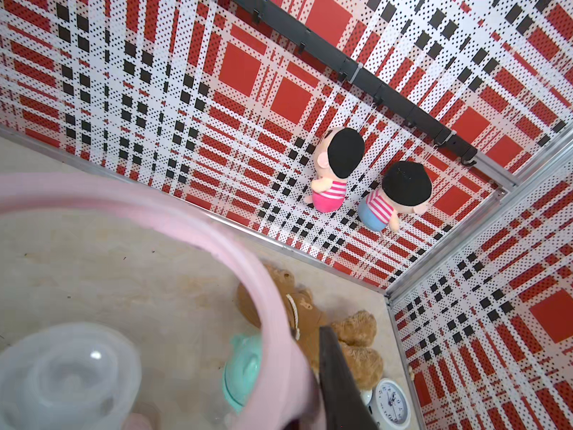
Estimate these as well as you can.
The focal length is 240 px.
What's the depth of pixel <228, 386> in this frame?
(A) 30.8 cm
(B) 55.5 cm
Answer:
A
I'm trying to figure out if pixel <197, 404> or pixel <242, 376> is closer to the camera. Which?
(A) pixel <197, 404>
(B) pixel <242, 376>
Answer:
B
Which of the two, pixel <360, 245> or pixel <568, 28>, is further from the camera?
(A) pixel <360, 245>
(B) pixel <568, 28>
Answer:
A
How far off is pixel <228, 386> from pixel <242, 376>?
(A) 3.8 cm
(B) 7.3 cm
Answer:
A
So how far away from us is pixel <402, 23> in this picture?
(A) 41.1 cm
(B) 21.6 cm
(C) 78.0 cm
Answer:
A
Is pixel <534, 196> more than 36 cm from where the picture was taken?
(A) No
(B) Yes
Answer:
B
